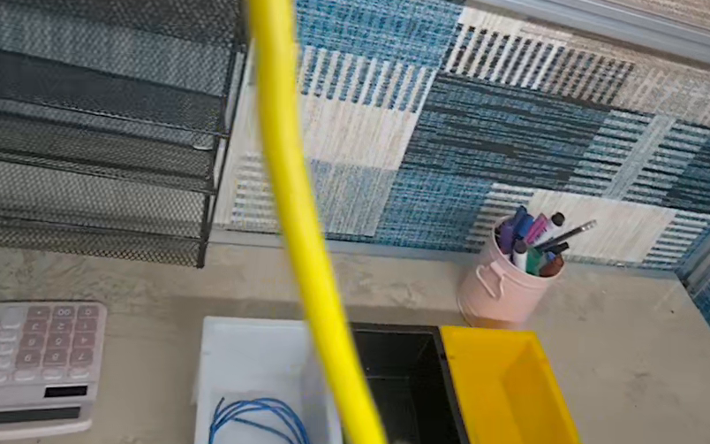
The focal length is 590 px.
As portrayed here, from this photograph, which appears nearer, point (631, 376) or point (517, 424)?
point (517, 424)

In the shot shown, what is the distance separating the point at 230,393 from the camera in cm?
61.3

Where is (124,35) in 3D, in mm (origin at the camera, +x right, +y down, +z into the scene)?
(-221, -170, 565)

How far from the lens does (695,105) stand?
2.482 feet

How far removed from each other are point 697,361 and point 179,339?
0.702 metres

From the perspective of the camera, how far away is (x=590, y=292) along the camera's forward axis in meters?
0.880

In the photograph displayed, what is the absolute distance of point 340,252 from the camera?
789 mm

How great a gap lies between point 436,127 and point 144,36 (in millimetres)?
349

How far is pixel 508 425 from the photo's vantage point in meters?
0.688

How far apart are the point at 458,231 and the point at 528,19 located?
1.041 feet

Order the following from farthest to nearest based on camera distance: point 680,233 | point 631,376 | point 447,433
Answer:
point 680,233
point 631,376
point 447,433

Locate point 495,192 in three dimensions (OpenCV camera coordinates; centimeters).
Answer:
(19.6, -4.3, 81.9)

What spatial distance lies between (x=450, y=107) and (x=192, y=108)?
11.81 inches

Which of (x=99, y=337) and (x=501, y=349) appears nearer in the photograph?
(x=99, y=337)

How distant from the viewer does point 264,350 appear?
0.605m

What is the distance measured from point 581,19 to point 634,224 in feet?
1.401

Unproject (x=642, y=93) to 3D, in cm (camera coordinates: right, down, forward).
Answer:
(37.0, -15.7, 73.2)

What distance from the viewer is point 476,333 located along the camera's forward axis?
655mm

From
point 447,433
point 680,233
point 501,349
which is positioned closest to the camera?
point 447,433

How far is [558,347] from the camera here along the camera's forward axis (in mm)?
791

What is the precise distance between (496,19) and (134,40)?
0.376 m

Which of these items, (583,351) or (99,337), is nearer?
(99,337)

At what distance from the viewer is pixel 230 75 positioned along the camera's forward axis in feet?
1.917
